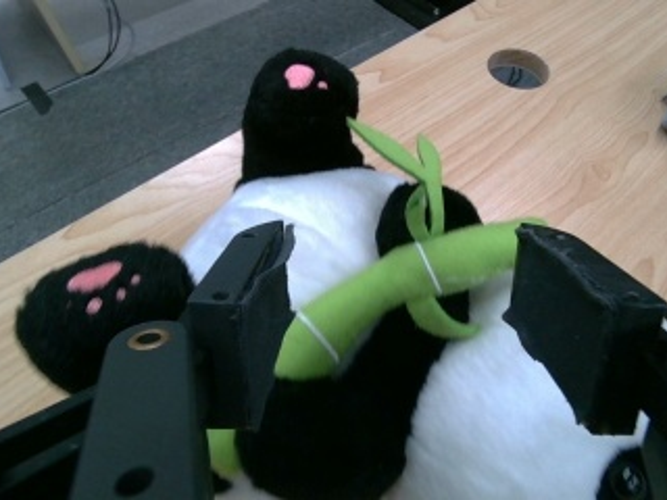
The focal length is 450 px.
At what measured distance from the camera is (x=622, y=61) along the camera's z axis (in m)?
0.355

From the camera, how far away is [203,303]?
0.236ft

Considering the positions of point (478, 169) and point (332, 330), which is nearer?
point (332, 330)

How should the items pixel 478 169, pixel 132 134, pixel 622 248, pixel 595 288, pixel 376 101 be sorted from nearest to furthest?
1. pixel 595 288
2. pixel 622 248
3. pixel 478 169
4. pixel 376 101
5. pixel 132 134

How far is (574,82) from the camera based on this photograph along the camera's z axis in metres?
0.343

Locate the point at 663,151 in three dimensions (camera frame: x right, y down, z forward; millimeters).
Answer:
(233, -70, 305)

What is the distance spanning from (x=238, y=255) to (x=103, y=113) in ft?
4.559

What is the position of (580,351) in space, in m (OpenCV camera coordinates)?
(0.042, 0.017, 0.075)

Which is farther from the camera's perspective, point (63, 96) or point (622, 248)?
point (63, 96)

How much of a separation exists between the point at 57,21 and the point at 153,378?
157.9 centimetres

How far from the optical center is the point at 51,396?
9.18 inches

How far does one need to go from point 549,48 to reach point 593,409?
1.234 ft

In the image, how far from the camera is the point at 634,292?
0.228 ft

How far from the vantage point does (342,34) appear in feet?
4.742

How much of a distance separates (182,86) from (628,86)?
1.240 meters

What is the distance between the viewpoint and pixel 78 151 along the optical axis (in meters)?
1.206

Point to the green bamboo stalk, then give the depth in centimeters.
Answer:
[384, 286], 15.5 centimeters

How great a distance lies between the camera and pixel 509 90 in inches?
13.40
